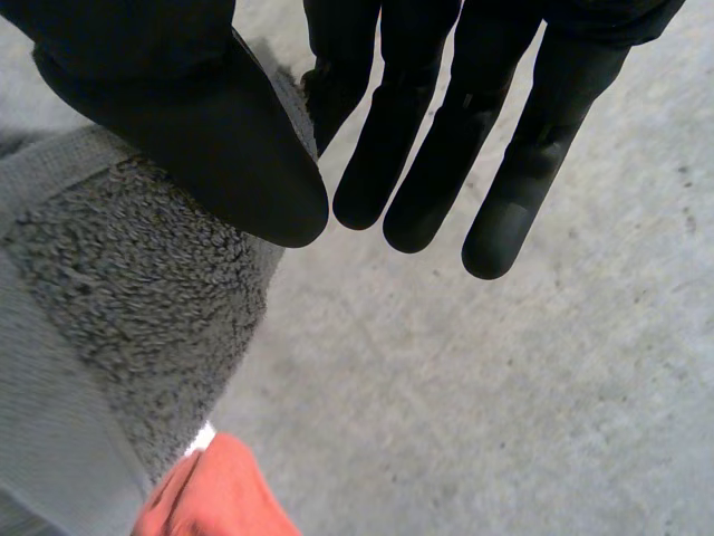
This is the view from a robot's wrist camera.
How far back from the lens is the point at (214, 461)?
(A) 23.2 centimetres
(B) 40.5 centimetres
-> (B) 40.5 centimetres
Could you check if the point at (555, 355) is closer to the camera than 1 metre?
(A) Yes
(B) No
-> (A) Yes
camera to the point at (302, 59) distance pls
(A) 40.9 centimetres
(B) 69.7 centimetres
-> (B) 69.7 centimetres
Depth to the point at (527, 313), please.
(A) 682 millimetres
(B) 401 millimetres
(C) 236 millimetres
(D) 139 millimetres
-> (A) 682 millimetres
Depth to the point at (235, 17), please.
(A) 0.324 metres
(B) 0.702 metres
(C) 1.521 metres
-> (B) 0.702 metres
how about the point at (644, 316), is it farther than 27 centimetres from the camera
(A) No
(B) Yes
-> (B) Yes
